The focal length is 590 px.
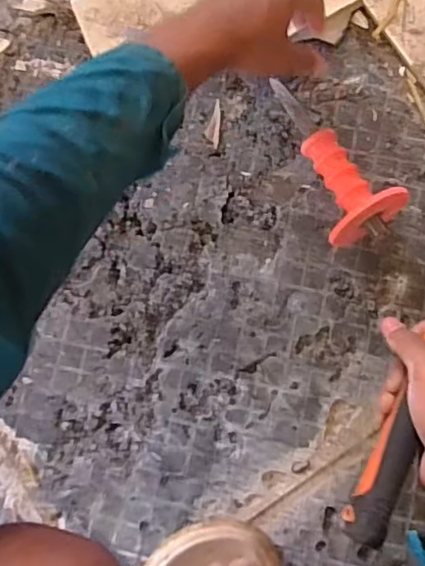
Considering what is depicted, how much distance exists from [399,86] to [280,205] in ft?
0.53

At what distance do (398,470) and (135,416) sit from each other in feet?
0.80

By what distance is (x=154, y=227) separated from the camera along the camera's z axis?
22.48 inches

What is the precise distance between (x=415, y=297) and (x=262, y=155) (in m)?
0.19

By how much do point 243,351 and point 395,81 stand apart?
0.955ft

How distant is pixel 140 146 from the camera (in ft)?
1.18

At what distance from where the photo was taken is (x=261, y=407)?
0.55 m

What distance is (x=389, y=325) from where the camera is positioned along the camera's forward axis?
45.9cm

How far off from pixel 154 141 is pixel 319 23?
0.746ft

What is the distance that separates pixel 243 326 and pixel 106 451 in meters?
0.16

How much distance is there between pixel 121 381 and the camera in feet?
1.89

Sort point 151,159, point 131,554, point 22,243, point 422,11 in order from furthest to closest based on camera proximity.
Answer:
point 131,554 → point 422,11 → point 151,159 → point 22,243

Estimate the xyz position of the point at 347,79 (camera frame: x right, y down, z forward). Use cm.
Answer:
(12.9, -19.5, 53.7)

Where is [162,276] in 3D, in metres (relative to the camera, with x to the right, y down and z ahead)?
(-0.045, -0.008, 0.569)

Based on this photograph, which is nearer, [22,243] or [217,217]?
[22,243]

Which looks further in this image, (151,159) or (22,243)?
(151,159)

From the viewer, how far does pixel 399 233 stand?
1.737ft

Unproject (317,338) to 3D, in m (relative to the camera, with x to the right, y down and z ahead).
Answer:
(0.096, 0.049, 0.541)

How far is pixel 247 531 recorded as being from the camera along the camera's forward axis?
1.748 feet

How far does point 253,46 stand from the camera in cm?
41.3

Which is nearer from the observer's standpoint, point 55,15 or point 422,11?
point 422,11

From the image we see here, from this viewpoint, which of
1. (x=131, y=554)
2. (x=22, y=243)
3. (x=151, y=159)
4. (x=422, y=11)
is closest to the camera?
(x=22, y=243)

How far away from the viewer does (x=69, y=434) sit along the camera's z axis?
0.58 m
